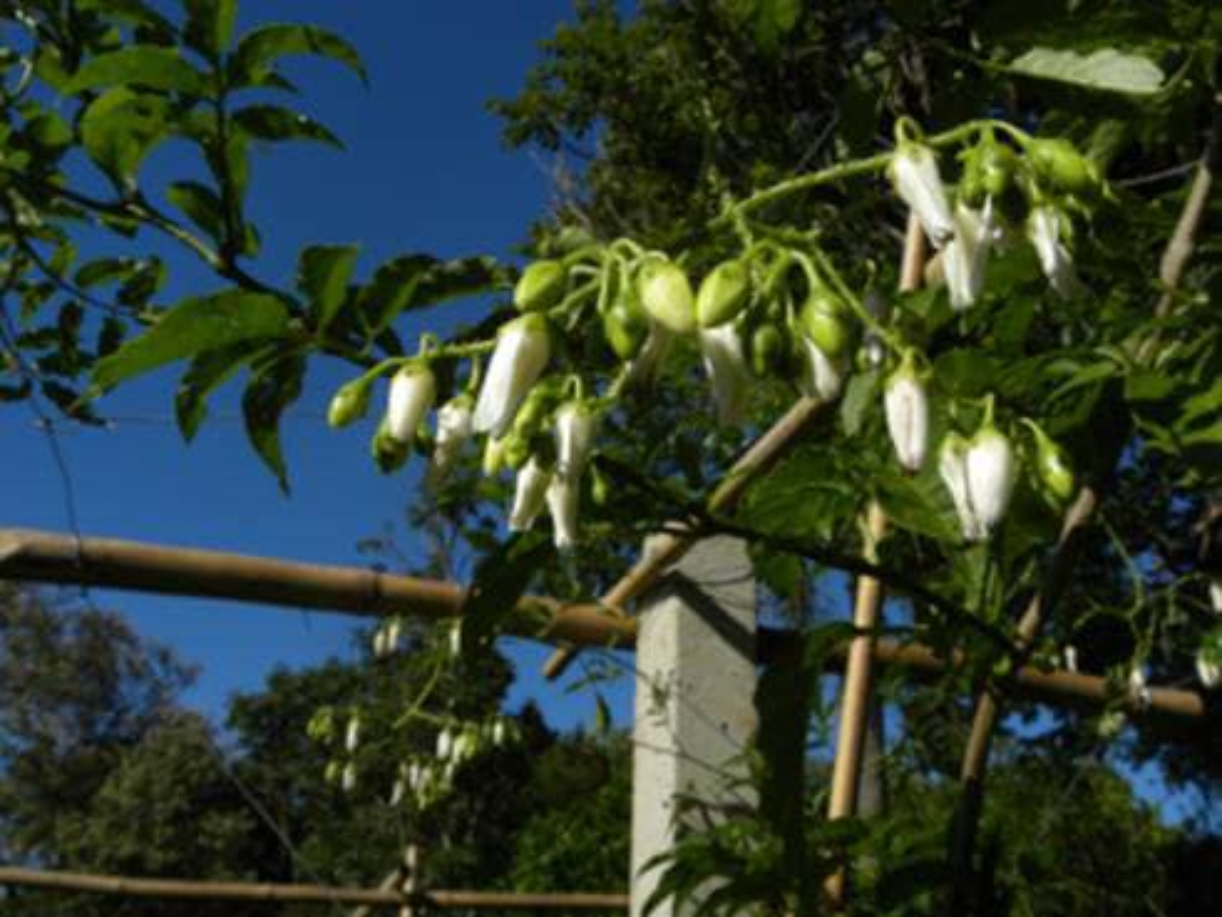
the white flower @ <512, 374> measured length: 4 centimetres
real distance the green leaf @ <194, 334> to the white flower @ <512, 374>: 9 centimetres
estimated depth of the green leaf @ <194, 334>: 52 centimetres
distance from camera to the white flower @ <512, 374>: 53 centimetres
